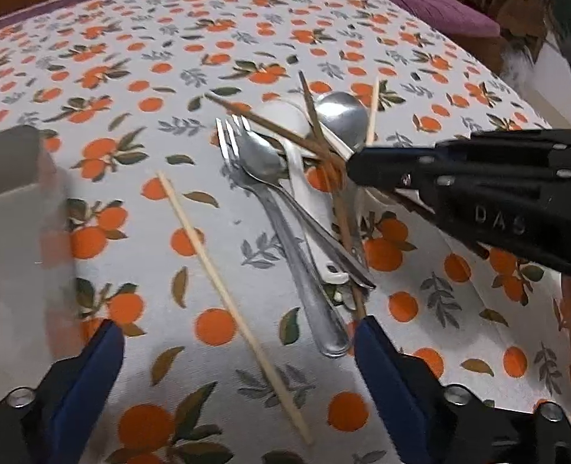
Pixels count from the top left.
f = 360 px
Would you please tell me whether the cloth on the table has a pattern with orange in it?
Yes, the cloth has a pattern with orange in it.

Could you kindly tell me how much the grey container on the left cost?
I can't tell its price

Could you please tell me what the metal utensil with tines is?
A fork

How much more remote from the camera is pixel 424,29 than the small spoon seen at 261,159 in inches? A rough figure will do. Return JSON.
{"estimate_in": 9}

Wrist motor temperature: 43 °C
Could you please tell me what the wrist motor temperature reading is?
The wrist motor temperature reading is 43 °C.

